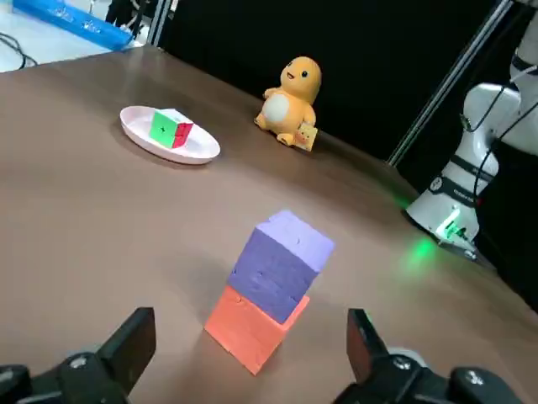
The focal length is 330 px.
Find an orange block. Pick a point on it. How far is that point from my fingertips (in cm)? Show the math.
Where the fingertips would meet: at (253, 312), depth ≈ 15.6 cm
Orange block: at (248, 324), depth ≈ 27.6 cm
Ahead = object depth - fingertip depth = 27.6 - 15.6 = 12.0 cm
Right of the fingertips ≈ -1.0 cm
Down from the fingertips ≈ 4.9 cm
Total distance = √(ahead² + right² + down²) = √(12.0² + (-1.0)² + 4.9²) = 13.0 cm
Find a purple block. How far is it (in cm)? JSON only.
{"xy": [282, 257], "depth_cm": 24.8}
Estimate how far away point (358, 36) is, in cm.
127.7
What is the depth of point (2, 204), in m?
0.311
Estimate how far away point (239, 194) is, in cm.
55.7
